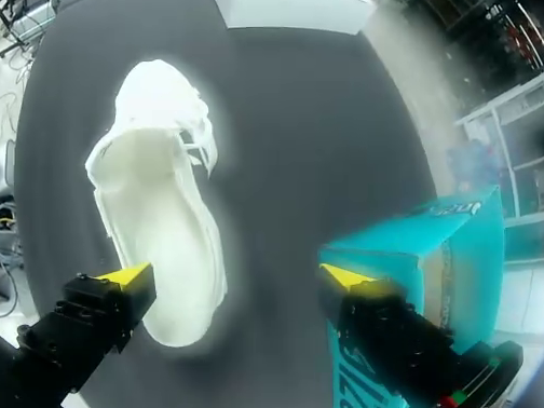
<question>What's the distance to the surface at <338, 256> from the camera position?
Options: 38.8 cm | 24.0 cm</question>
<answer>24.0 cm</answer>
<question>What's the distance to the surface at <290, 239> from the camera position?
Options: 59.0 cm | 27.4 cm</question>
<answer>27.4 cm</answer>
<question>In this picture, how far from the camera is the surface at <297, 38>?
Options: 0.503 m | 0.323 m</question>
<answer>0.323 m</answer>
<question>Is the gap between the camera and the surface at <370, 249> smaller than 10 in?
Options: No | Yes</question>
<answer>Yes</answer>
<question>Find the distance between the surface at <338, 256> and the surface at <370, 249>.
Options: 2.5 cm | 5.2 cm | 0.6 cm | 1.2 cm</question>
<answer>5.2 cm</answer>
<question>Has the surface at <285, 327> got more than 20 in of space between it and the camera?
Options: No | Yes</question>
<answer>No</answer>
